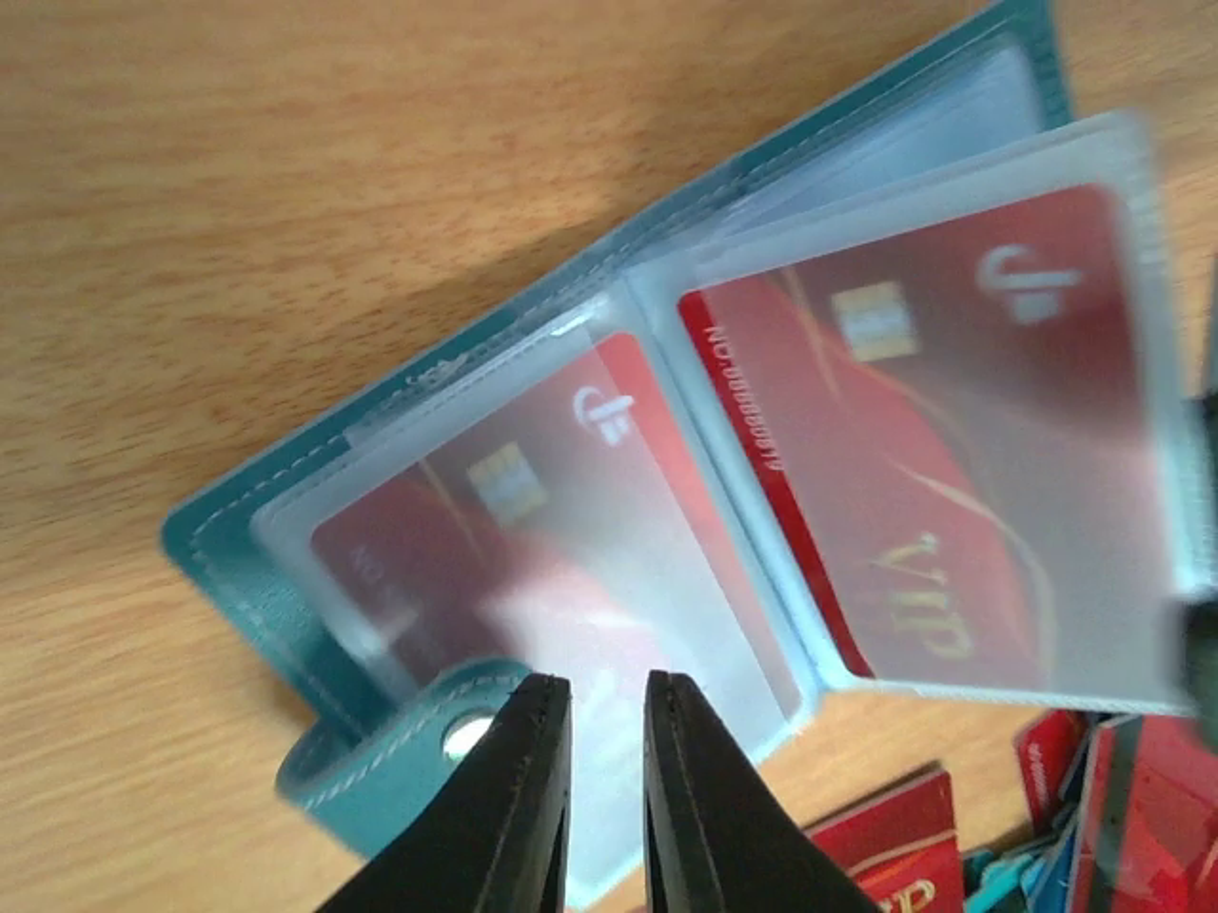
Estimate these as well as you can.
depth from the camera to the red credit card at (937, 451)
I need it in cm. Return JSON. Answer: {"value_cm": 10.1}
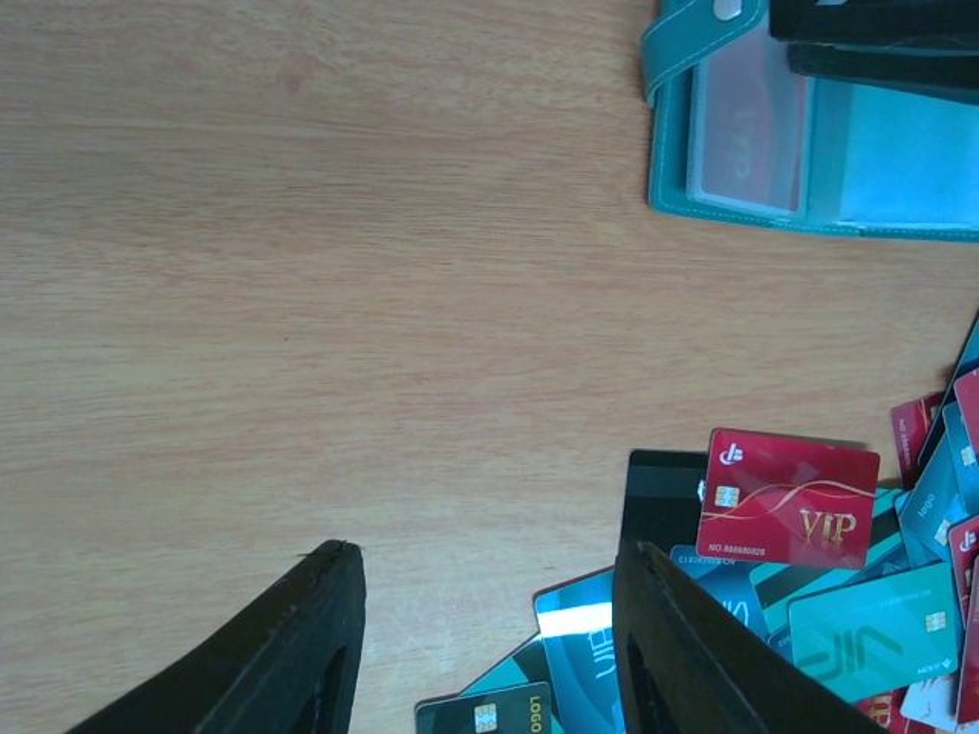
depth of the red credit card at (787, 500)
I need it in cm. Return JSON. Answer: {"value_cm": 25.9}
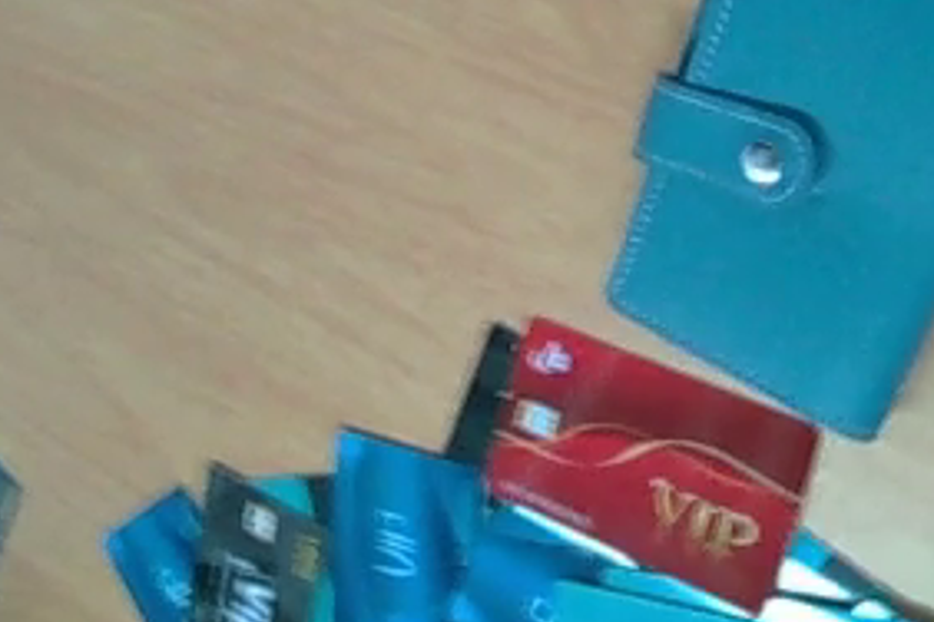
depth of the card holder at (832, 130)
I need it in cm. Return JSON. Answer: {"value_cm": 29.7}
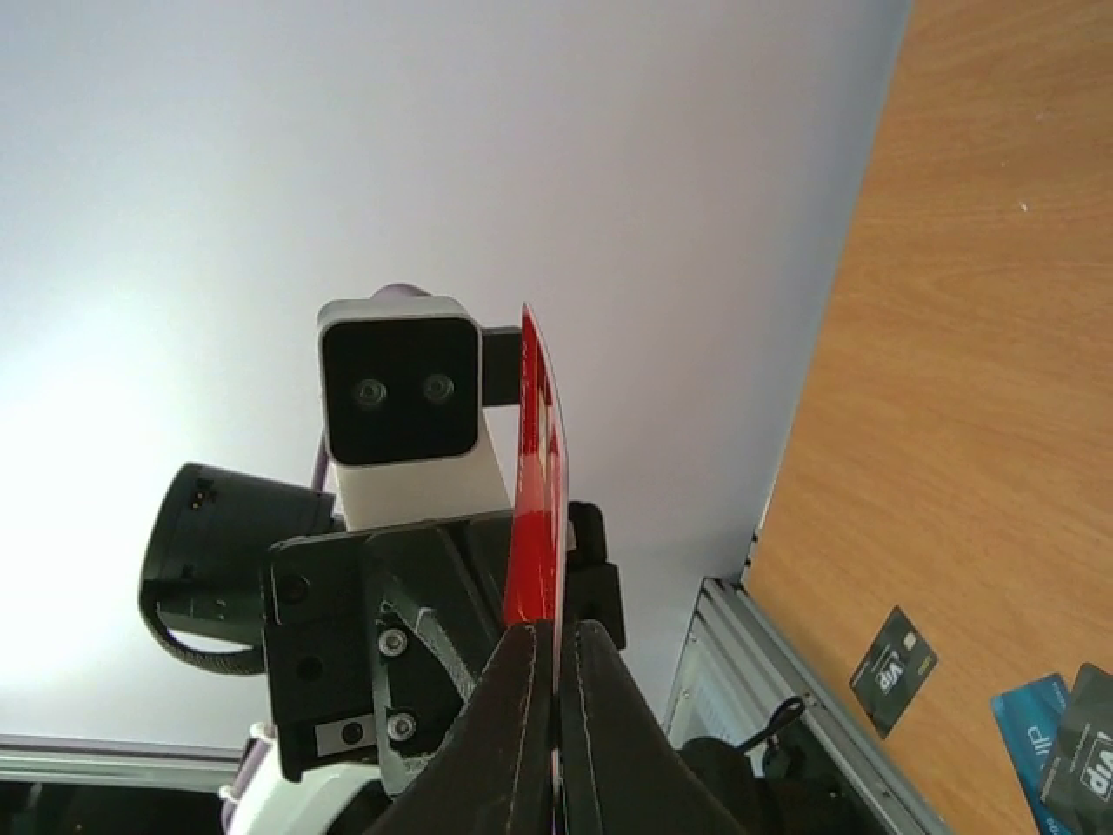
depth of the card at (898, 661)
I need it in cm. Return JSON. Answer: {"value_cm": 49.7}
